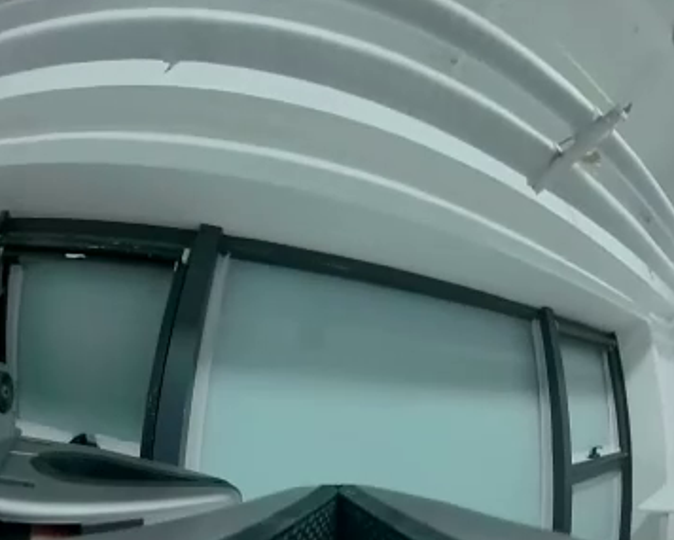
Which one is closer up, point [351, 425] or point [426, 275]?
(1) point [351, 425] (2) point [426, 275]
Answer:
1
Which one is closer up, point [472, 383] or point [78, 300]?
(1) point [472, 383] (2) point [78, 300]
Answer:
2
Distance of point [584, 251] from the lens?
(1) 21 in (2) 14 in (3) 32 in (4) 49 in
Answer:
4
Could you work out the distance between point [351, 425] and point [584, 251]?
(1) 57 in (2) 84 in
Answer:
1
What distance is point [438, 266] from the camera at?
(1) 22 in (2) 45 in
Answer:
2
camera to point [409, 258] distance pls
(1) 77 in (2) 136 in (3) 44 in (4) 25 in
Answer:
3
Judging from the image, how far is point [438, 266] from point [409, 258]?
(1) 5 in (2) 3 in (3) 1 in
Answer:
1
